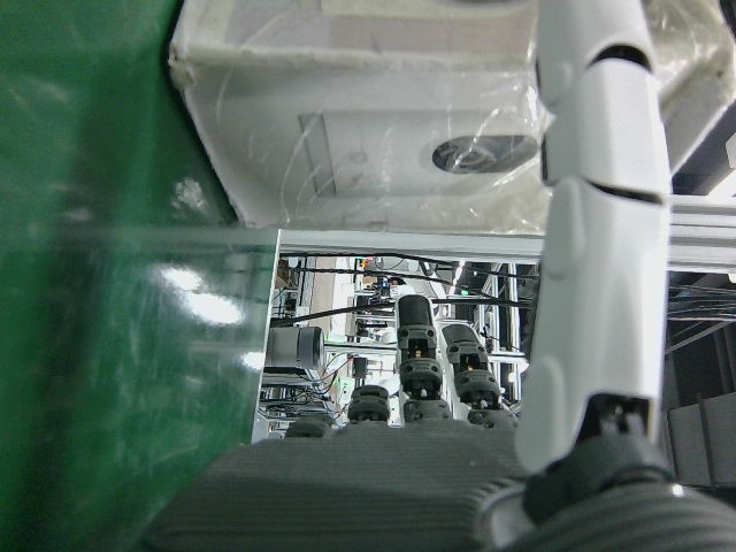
In this image, the depth of the spot at pixel x=404, y=488 is roughly 8.3cm.
By my estimate, the spot at pixel x=280, y=162 is 15.8cm from the camera.
The depth of the spot at pixel x=590, y=28 is 8.0cm.
The distance separating the spot at pixel x=404, y=488 and the spot at pixel x=340, y=186 is roughly 10.6cm.
Relative to the spot at pixel x=585, y=421, the spot at pixel x=51, y=168 is further back by 2.2cm.
From the lens, the spot at pixel x=685, y=519 is about 6.3cm away.
A string stretched from the spot at pixel x=590, y=28 to the spot at pixel x=585, y=421 would measure 5.8cm.
